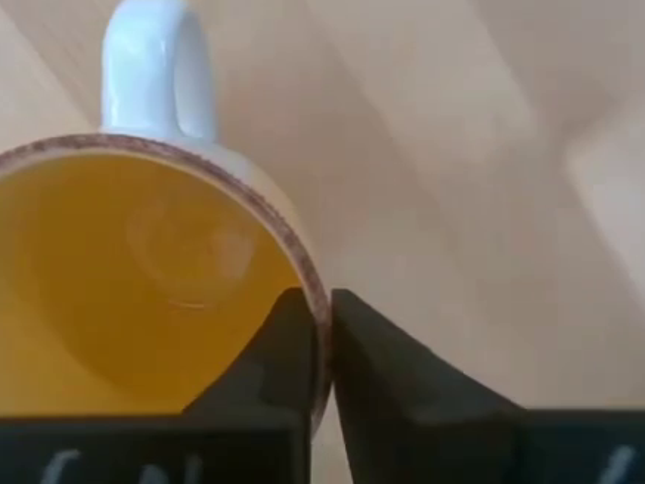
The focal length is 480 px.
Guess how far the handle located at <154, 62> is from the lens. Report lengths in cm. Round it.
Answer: Around 9 cm
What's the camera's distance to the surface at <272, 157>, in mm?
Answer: Around 184 mm
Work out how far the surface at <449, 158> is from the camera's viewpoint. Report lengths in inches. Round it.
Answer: Around 7 in
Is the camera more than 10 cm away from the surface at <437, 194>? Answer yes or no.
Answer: Yes
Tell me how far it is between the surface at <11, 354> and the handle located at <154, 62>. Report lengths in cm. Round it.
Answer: Around 8 cm
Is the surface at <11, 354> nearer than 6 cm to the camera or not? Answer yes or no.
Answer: No
